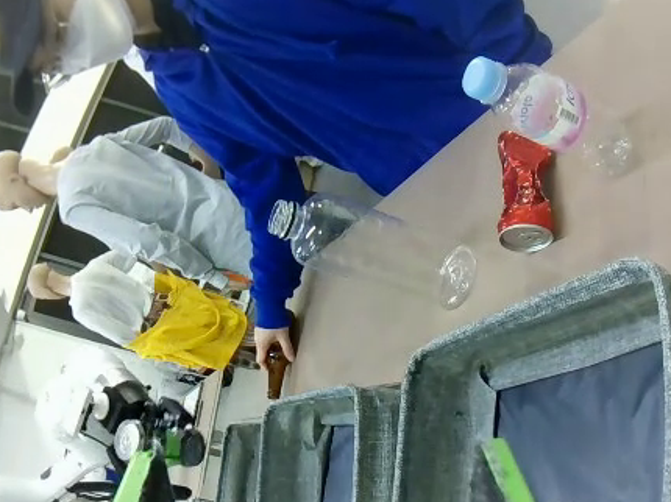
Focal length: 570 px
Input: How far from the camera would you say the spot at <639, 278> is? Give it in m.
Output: 0.32 m.
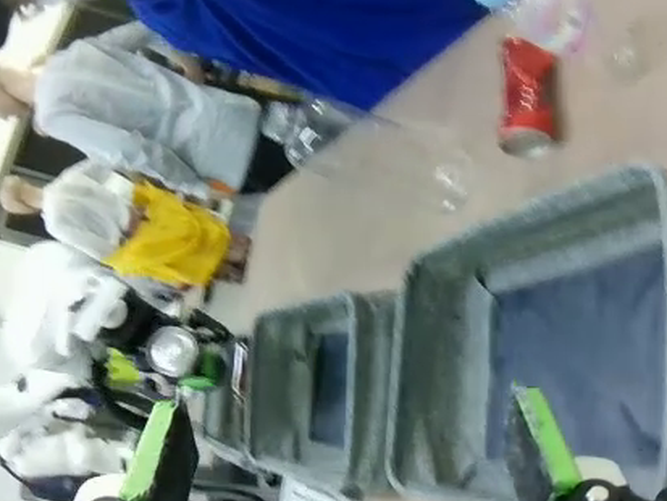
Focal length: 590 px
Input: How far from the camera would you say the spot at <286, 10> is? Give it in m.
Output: 0.76 m.
